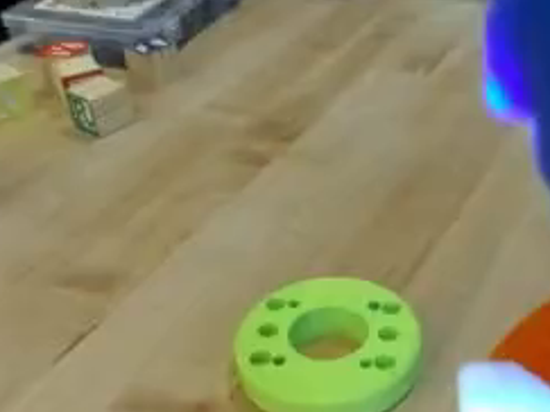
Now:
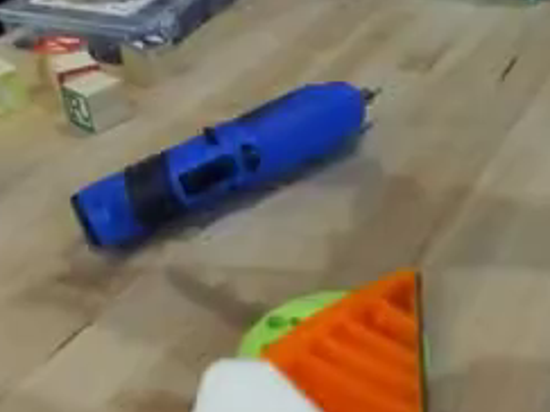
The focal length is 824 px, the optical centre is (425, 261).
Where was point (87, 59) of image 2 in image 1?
[91, 64]
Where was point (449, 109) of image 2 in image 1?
[452, 109]
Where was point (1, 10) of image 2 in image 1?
[6, 15]
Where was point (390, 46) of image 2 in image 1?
[393, 47]
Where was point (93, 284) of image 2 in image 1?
[99, 287]
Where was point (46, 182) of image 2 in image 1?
[51, 186]
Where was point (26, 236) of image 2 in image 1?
[31, 240]
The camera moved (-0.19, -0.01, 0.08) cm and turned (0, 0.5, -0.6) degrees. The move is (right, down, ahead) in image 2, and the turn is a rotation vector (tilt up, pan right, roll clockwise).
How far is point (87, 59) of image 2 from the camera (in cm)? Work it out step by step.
Same point in image 1: (91, 64)
Lens distortion: small
With the camera's turn undone = (91, 64) rotated by (0, -0.5, 0.6) degrees = (85, 60)
Disparity in x = 85 - 87 = -2 px, too small to triangulate
Depth ~ 59.9 cm
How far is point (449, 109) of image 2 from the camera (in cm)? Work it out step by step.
Same point in image 1: (452, 109)
Lens distortion: small
With the camera's turn undone = (452, 109) rotated by (0, -0.5, 0.6) degrees = (446, 109)
Disparity in x = 446 - 449 = -3 px, too small to triangulate
Depth ~ 61.2 cm
